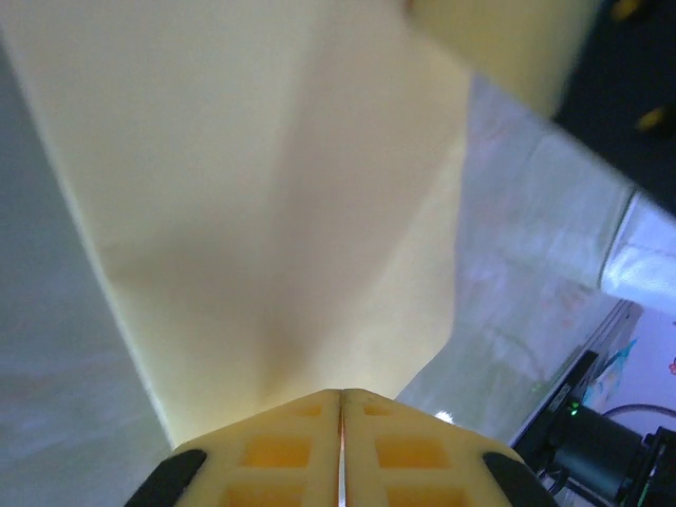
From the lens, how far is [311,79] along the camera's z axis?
74 millimetres

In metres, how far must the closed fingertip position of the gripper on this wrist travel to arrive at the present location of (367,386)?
0.032

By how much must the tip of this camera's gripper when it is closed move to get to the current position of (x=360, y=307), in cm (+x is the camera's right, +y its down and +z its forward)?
(0.5, -1.5, 1.4)

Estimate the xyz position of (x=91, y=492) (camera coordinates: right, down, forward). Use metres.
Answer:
(-0.042, 0.041, 0.070)

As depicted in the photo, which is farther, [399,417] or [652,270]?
[652,270]

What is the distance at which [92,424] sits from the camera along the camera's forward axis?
0.066 meters

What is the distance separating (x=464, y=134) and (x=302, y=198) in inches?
2.34

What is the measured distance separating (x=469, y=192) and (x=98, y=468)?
0.116 m

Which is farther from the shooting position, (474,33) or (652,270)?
(652,270)

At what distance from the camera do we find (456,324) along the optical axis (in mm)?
158

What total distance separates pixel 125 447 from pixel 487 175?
4.83 inches

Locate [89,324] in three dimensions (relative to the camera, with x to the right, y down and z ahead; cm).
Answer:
(-3.7, 1.1, 6.1)

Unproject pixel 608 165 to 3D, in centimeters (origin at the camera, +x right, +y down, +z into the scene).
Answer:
(4.3, -1.4, 6.5)

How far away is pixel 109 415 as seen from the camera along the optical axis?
68 mm

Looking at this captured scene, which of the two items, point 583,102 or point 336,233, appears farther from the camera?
point 336,233

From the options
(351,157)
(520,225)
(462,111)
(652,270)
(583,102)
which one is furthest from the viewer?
(652,270)

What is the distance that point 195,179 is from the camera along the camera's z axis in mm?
65

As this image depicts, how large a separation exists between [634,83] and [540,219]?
136 mm

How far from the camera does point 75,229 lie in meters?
0.055

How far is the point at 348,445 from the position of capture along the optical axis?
6.7 centimetres

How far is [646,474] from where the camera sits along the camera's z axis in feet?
1.038

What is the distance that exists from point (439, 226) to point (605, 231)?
237 millimetres

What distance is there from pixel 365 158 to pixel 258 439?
2.35 inches

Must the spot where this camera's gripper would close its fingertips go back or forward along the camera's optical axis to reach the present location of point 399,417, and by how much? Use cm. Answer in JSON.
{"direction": "back", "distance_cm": 2.0}

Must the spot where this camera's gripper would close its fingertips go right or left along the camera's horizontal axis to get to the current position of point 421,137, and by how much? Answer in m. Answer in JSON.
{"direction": "right", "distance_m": 0.020}

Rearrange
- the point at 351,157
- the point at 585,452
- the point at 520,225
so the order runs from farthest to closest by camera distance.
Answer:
the point at 585,452 → the point at 520,225 → the point at 351,157

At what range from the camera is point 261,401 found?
9.3 centimetres
